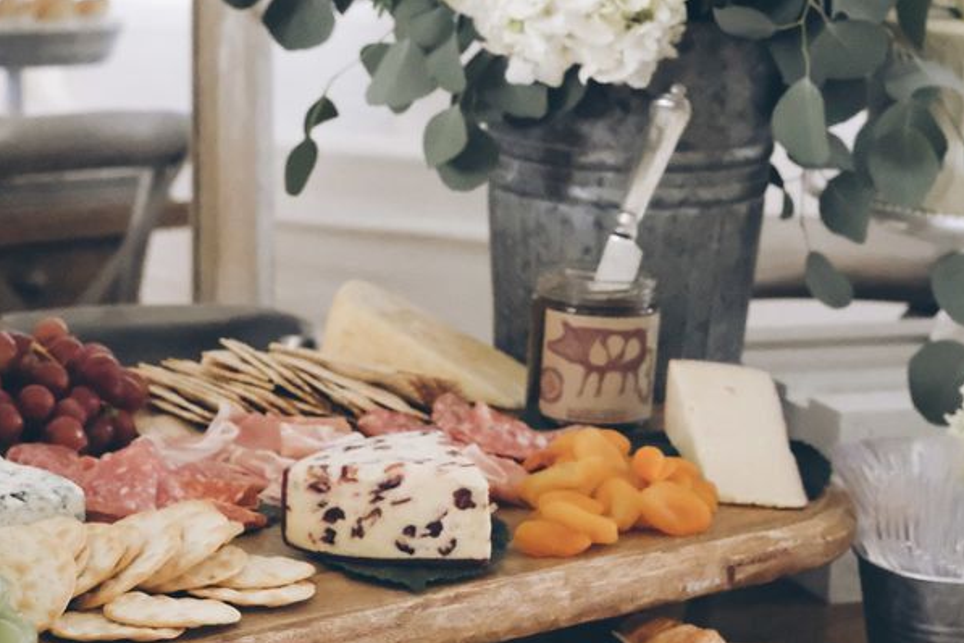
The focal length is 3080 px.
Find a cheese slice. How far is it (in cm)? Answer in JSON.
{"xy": [417, 346], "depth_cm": 198.3}
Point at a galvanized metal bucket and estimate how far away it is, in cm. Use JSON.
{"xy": [683, 210], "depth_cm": 194.6}
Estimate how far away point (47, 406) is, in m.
1.81
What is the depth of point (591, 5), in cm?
181.6
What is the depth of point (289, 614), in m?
1.58
